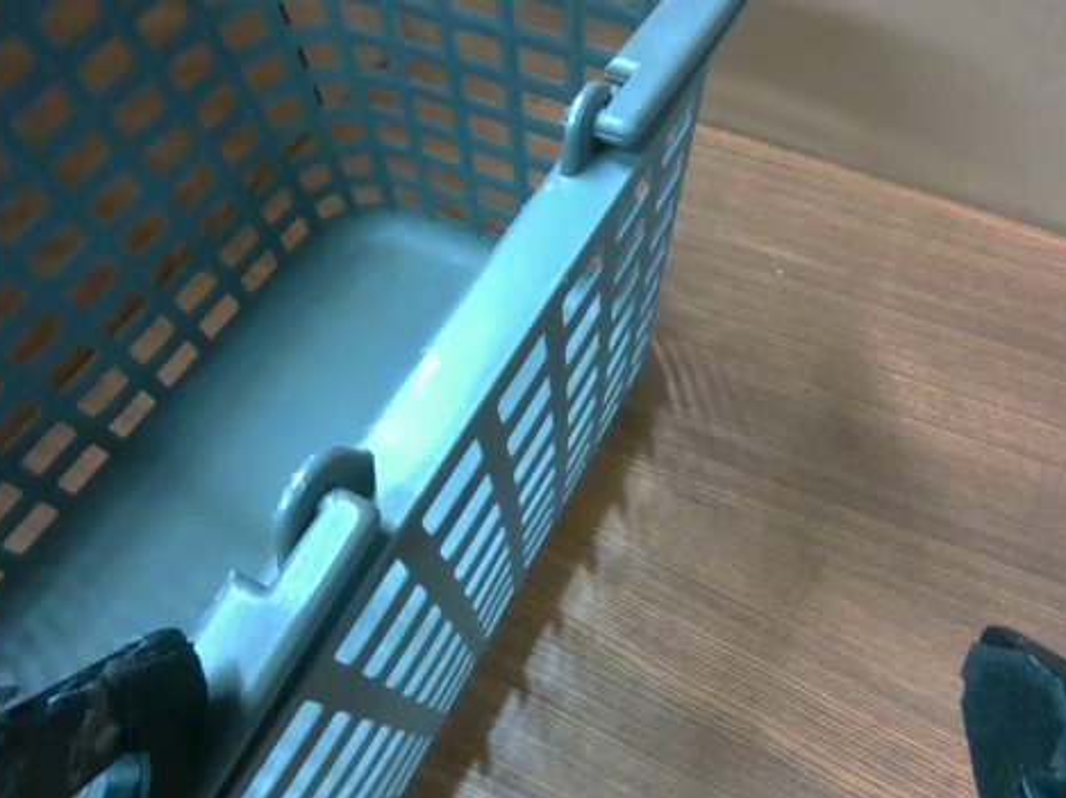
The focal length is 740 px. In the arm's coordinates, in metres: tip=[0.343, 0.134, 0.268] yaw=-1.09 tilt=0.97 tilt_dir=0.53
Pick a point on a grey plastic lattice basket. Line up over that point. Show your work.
Grey plastic lattice basket: pixel (144, 160)
Where the gripper would land: (624, 780)
Gap right in the picture ≈ -0.221 m
Gap up in the picture ≈ 0.252 m
Picture right, in the arm's axes = (cos(yaw), sin(yaw)) = (cos(-1.09), sin(-1.09)) = (0.462, -0.887)
Picture up, in the arm's axes = (-sin(yaw), cos(yaw)) = (0.887, 0.462)
Move = gap right × picture right + gap up × picture up = -0.221 × (0.462, -0.887) + 0.252 × (0.887, 0.462) = (0.121, 0.312) m
Goal = tip + move = (0.343, 0.134) + (0.121, 0.312) = (0.464, 0.446) m
Distance to move = √(0.121² + 0.312²) = 0.335 m
Lined up to begin with (within 0.02 m)? 0.335 ≥ 0.02, so no
